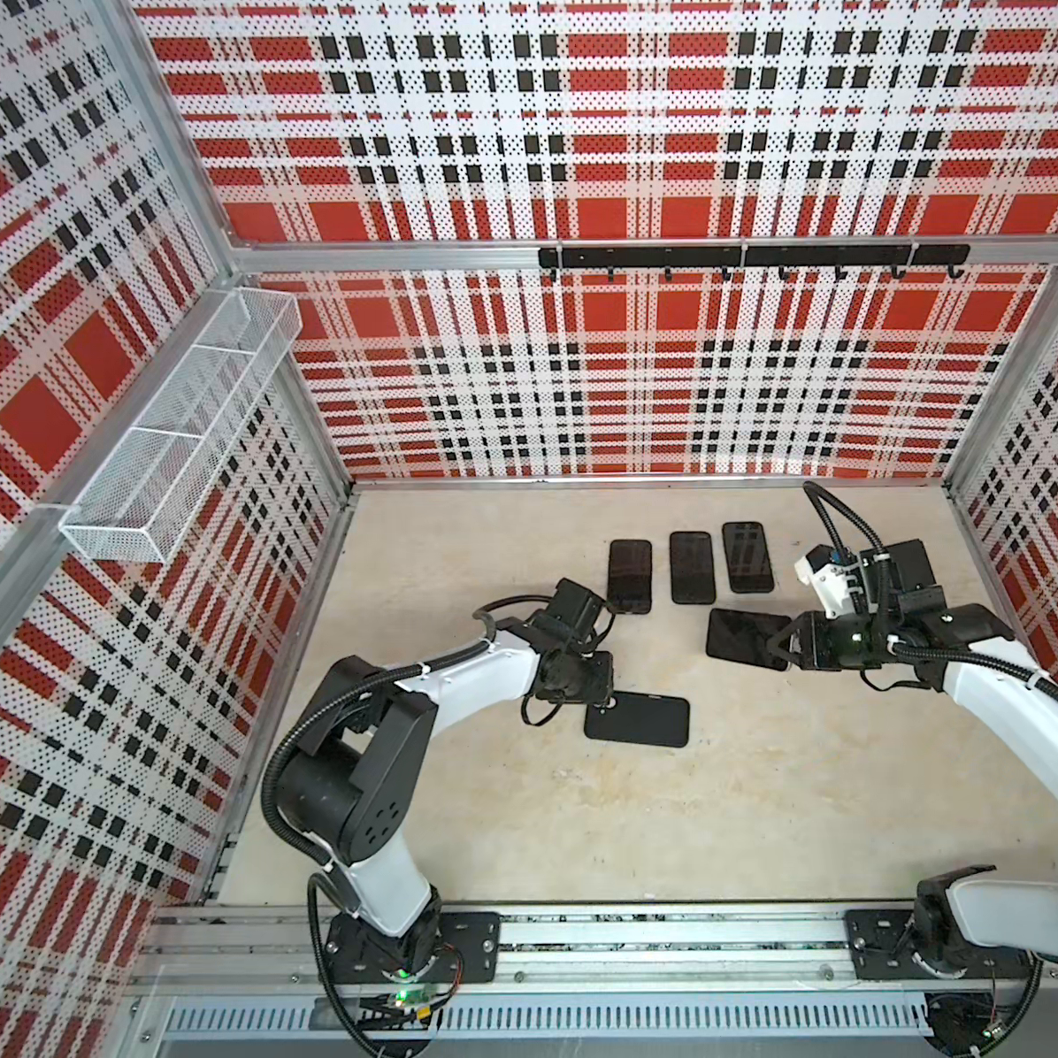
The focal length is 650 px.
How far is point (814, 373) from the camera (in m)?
1.112
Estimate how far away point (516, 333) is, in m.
1.041
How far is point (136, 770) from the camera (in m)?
0.752
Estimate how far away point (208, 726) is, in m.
0.878
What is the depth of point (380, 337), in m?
1.039
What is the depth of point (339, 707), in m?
0.474
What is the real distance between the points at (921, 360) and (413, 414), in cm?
88.0
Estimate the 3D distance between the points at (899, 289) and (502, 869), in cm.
99.0
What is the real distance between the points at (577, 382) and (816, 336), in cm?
40.2
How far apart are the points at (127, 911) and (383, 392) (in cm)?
79.3
